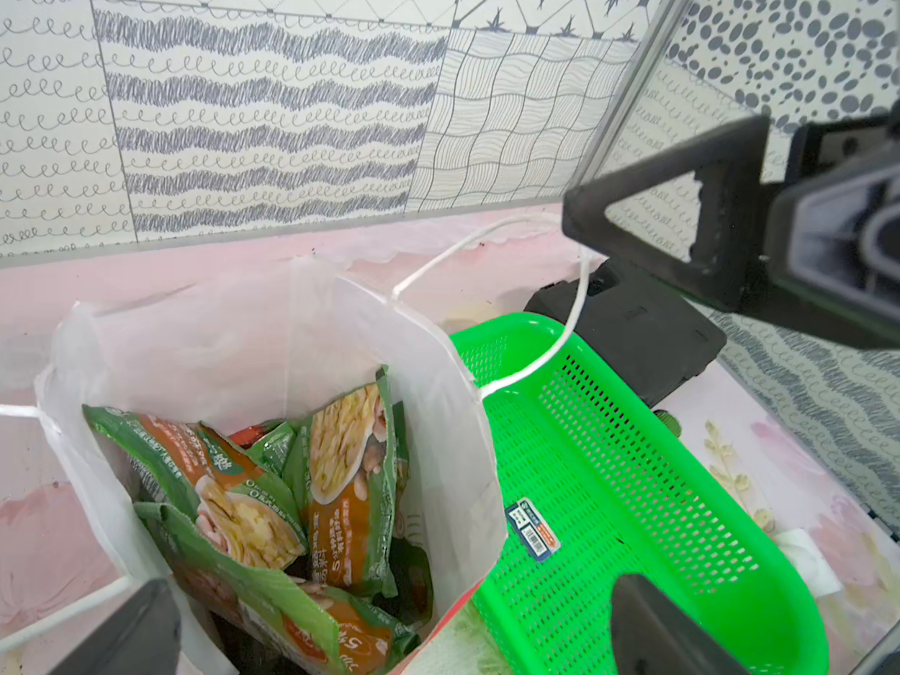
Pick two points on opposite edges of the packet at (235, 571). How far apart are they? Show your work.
Real size ≈ 12.8 cm
Opposite edges: (135, 508), (389, 669)
Apparent size = sqrt((389 - 135)^2 + (669 - 508)^2) = 301 px
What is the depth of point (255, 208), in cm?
70.1
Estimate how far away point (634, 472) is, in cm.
50.8
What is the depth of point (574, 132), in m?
0.89
